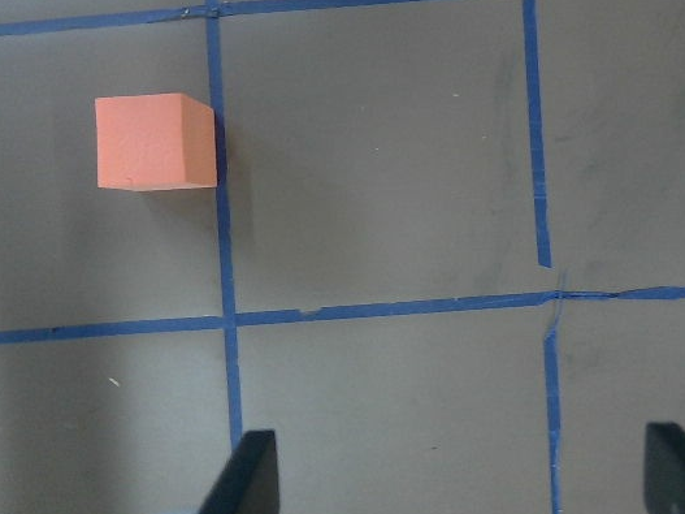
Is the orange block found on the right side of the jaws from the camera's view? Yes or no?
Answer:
no
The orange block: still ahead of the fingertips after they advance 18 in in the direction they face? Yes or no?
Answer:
no
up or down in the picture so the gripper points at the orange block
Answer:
Camera frame says up.
